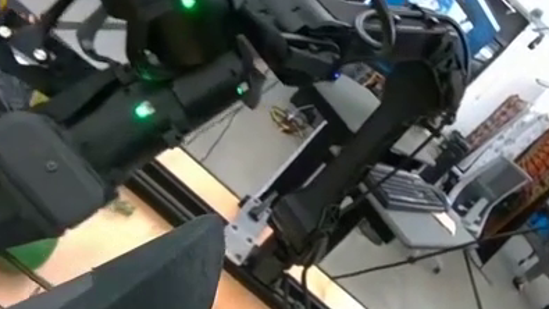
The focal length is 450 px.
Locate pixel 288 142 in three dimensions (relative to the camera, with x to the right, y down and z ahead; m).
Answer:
(0.125, -0.094, 3.630)

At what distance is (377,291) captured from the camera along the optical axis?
275.2 cm

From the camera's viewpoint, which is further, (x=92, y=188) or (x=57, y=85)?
(x=57, y=85)

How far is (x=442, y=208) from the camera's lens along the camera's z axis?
1399 mm

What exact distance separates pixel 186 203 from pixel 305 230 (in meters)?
0.191

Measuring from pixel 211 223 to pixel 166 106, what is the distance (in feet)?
0.622

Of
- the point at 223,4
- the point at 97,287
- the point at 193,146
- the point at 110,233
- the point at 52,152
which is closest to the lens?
the point at 97,287

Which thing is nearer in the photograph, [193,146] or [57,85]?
[57,85]

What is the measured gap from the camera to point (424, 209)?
127.1 centimetres

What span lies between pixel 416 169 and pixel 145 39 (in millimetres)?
1420

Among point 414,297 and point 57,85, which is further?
point 414,297

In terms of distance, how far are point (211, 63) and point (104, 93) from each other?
0.210 feet

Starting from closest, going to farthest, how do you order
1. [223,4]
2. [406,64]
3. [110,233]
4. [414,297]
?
[223,4] → [406,64] → [110,233] → [414,297]

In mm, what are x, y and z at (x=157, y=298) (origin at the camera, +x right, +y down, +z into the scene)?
(-20, 25, 81)

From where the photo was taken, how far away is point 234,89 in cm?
29.8

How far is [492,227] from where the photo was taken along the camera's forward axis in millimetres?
3814

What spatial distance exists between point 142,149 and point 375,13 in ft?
0.685

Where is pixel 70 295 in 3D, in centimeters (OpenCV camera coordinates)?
(-3.0, 2.1, 7.1)

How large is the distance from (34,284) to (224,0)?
35.7cm

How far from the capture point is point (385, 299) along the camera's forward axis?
272.4cm

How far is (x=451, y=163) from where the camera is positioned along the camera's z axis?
305.7 cm

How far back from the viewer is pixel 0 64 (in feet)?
0.859

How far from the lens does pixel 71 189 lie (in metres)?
0.215
